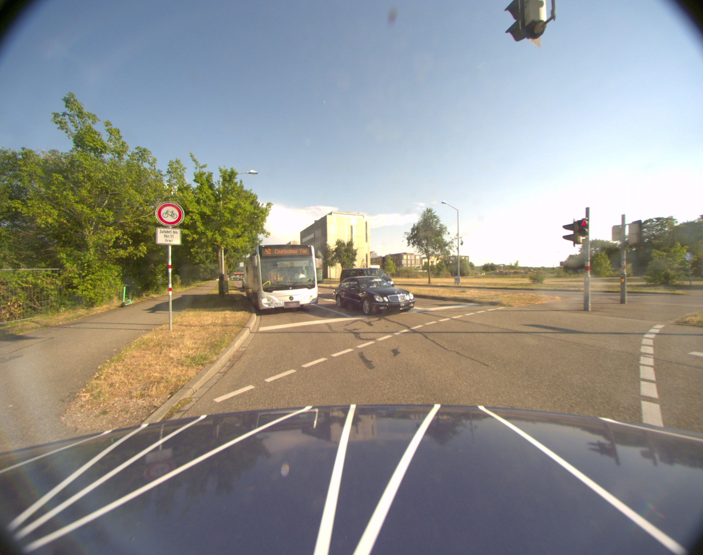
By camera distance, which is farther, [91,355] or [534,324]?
[534,324]

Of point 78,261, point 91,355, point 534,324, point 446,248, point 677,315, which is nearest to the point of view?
point 91,355

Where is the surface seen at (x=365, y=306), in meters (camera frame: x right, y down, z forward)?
(0.52, 1.07, 9.08)

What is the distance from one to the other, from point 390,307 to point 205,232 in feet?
35.5

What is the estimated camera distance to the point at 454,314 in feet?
30.0

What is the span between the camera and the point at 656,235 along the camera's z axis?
64.2 m

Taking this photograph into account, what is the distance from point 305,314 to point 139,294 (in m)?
14.0

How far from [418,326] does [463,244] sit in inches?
1142

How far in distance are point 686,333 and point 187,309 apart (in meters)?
17.5

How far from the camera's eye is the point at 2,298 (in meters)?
8.64

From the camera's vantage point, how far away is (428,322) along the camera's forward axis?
7.97 metres

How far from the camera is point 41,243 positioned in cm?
1155

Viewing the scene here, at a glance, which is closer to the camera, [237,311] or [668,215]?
[237,311]

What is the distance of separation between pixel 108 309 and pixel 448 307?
52.8 ft

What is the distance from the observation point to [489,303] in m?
11.0

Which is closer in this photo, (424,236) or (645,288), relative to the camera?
(645,288)

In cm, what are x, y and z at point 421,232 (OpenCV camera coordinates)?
(930, -601, 3293)

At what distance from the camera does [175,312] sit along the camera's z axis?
11.6 metres

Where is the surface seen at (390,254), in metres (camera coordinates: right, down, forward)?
(6.99, -4.16, 44.77)

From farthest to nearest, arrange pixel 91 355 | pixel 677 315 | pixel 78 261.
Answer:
1. pixel 78 261
2. pixel 677 315
3. pixel 91 355

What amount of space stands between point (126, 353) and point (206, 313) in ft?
18.5

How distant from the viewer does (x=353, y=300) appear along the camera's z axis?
9.94 meters

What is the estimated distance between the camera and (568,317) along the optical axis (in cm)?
796
